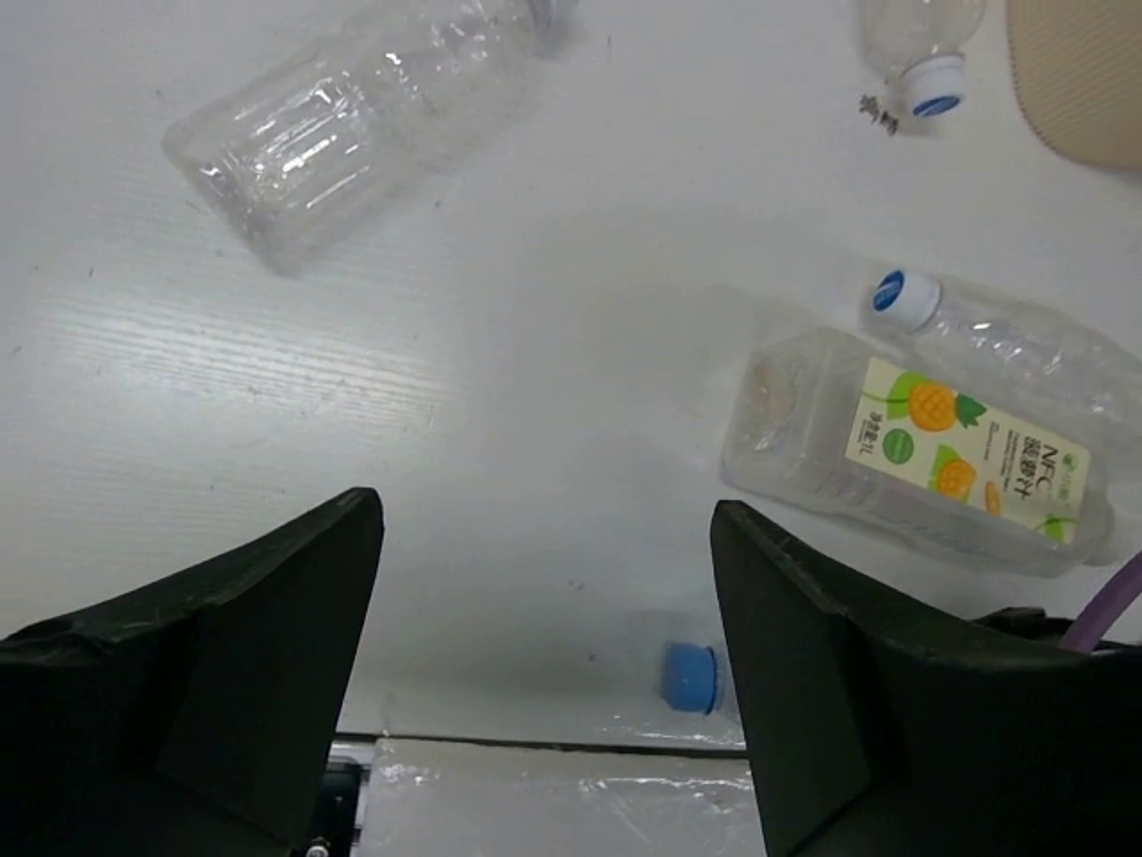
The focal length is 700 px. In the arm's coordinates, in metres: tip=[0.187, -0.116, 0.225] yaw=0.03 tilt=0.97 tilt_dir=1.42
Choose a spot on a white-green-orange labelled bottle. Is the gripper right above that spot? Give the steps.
White-green-orange labelled bottle: at (928, 456)
Going straight down, the gripper lands at: (452, 492)
Offset right in the picture: about 0.216 m
Offset up in the picture: about 0.020 m
Picture right, in the arm's axes = (cos(yaw), sin(yaw)) = (cos(0.03), sin(0.03)) = (1.000, 0.030)
Picture up, in the arm's axes = (-sin(yaw), cos(yaw)) = (-0.030, 1.000)
Move = offset right * picture right + offset up * picture up = 0.216 * (1.000, 0.030) + 0.020 * (-0.030, 1.000) = (0.215, 0.026) m
Goal = tip + move = (0.187, -0.116) + (0.215, 0.026) = (0.402, -0.090) m
Distance to move = sqrt(0.215^2 + 0.026^2) = 0.217 m
Lined up (within 0.02 m)? 0.217 >= 0.02, so no
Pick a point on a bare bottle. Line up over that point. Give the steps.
Bare bottle: at (1026, 349)
Going straight down, the gripper lands at: (452, 492)
Offset right in the picture: about 0.354 m
Offset up in the picture: about 0.090 m
Picture right, in the arm's axes = (cos(yaw), sin(yaw)) = (cos(0.03), sin(0.03)) = (1.000, 0.030)
Picture up, in the arm's axes = (-sin(yaw), cos(yaw)) = (-0.030, 1.000)
Move = offset right * picture right + offset up * picture up = 0.354 * (1.000, 0.030) + 0.090 * (-0.030, 1.000) = (0.351, 0.101) m
Goal = tip + move = (0.187, -0.116) + (0.351, 0.101) = (0.538, -0.015) m
Distance to move = sqrt(0.351^2 + 0.101^2) = 0.365 m
Lined up already (within 0.02 m)? 0.365 >= 0.02, so no
